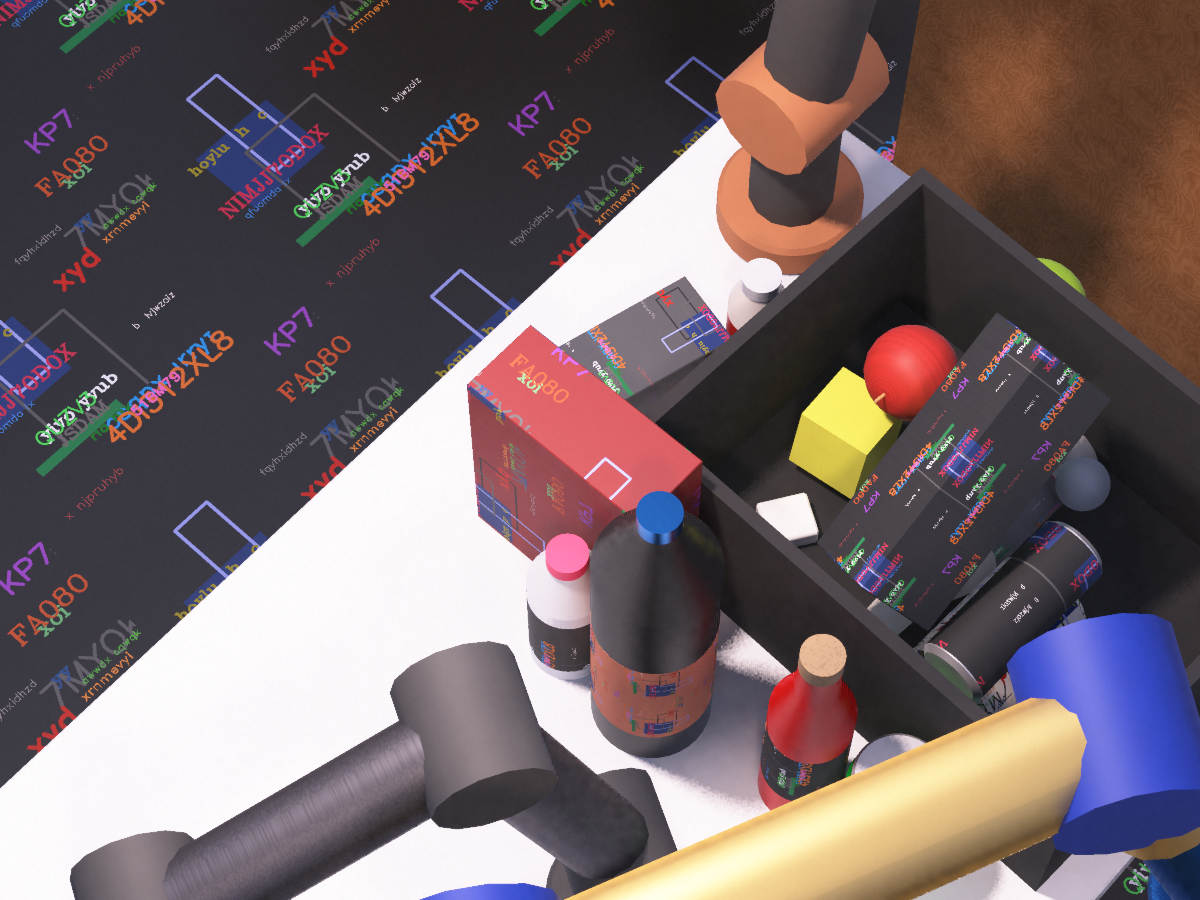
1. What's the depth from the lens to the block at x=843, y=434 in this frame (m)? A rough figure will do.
2.0
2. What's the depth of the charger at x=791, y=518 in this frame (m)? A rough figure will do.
2.0
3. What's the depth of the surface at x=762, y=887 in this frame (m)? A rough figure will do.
1.3
